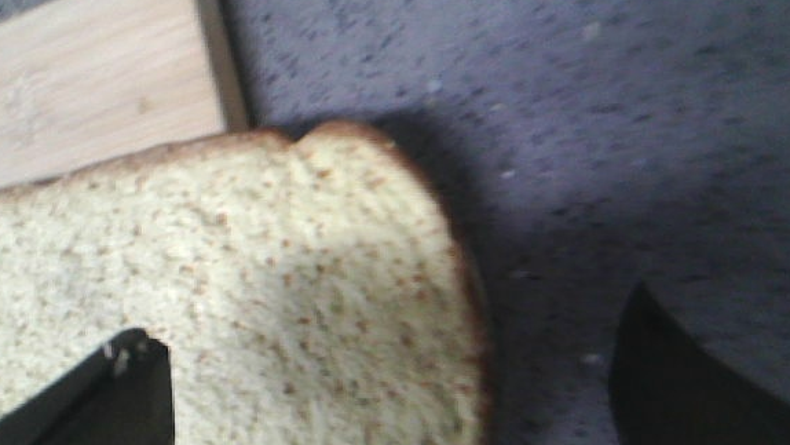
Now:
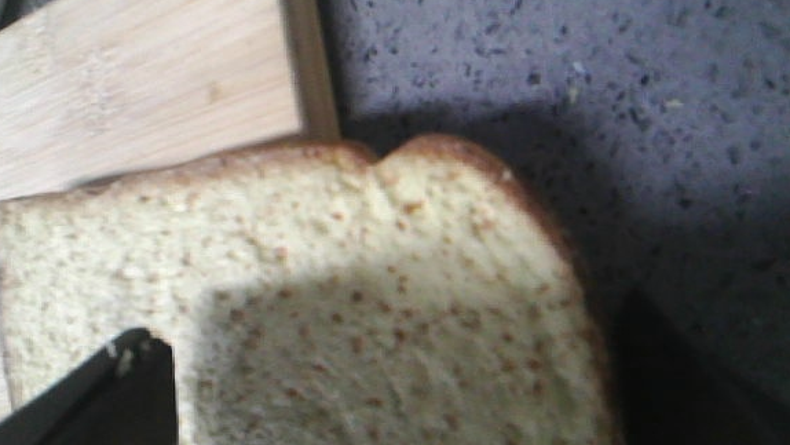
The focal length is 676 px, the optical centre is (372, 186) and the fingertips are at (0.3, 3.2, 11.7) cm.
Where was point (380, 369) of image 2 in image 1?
[306, 295]
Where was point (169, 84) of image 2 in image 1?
[99, 100]
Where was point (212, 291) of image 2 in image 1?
[162, 253]
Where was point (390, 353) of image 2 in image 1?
[313, 282]
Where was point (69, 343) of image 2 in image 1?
[15, 319]
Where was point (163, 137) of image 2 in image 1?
[94, 143]
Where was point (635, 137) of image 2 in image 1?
[472, 131]
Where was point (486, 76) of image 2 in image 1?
[366, 93]
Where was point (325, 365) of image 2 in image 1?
[262, 300]
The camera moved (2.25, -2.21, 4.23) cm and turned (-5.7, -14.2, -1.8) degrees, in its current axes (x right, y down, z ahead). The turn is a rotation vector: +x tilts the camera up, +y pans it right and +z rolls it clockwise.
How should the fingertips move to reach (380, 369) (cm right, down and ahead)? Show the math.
Same point in image 1: (306, 295)
Lens distortion: small
Without the rotation = (306, 295) rotated by (5.7, 14.2, 1.8) degrees = (472, 228)
Disparity in y = 228 - 369 = -141 px
Pixels from centre = 228 - 186 = 42 px
Depth = (focal length * move down - pixels from centre * move ahead) / disparity = (676 * (-2.21) - 42 * 4.23) / (-141) = (-1493.96 - 177.66) / (-141) = -1671.62 / (-141) = 11.9 cm
Right of the camera = (x - centre x) * depth / focal length = (380 - 372) * 11.9 / 676 = 0.1 cm
Down from the camera = (y - centre y) * depth / focal length = (369 - 186) * 11.9 / 676 = 3.2 cm
Offset = (right, down, depth) - fingertips = (0.1, 3.2, 11.9) - (0.3, 3.2, 11.7) = (-0.2, 0.0, 0.2) cm
Between the fingers? yes
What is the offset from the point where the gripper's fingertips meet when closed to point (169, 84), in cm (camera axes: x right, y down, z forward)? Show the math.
Same point in image 1: (99, 100)
Lens distortion: small
Without the rotation = (99, 100) rotated by (5.7, 14.2, 1.8) degrees = (280, 32)
Disparity in x = 280 - 169 = 111 px
Pixels from centre = 280 - 372 = -92 px
Depth = (focal length * move right - pixels from centre * move ahead) / disparity = (676 * 2.25 - (-92) * 4.23) / 111 = (1521 - (-389.16)) / 111 = 1910.16 / 111 = 17.2 cm
Right of the camera = (x - centre x) * depth / focal length = (169 - 372) * 17.2 / 676 = -5.2 cm
Down from the camera = (y - centre y) * depth / focal length = (84 - 186) * 17.2 / 676 = -2.6 cm
Offset = (right, down, depth) - fingertips = (-5.2, -2.6, 17.2) - (0.3, 3.2, 11.7) = (-5.5, -5.8, 5.5) cm
Between the fingers? no
